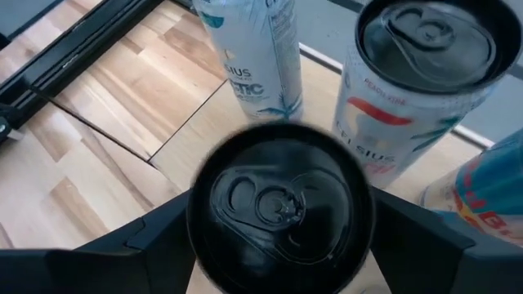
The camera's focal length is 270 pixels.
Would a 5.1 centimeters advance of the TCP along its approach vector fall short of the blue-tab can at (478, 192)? No
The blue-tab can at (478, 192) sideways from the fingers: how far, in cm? Right 10.4 centimeters
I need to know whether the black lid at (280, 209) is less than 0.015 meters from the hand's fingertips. No
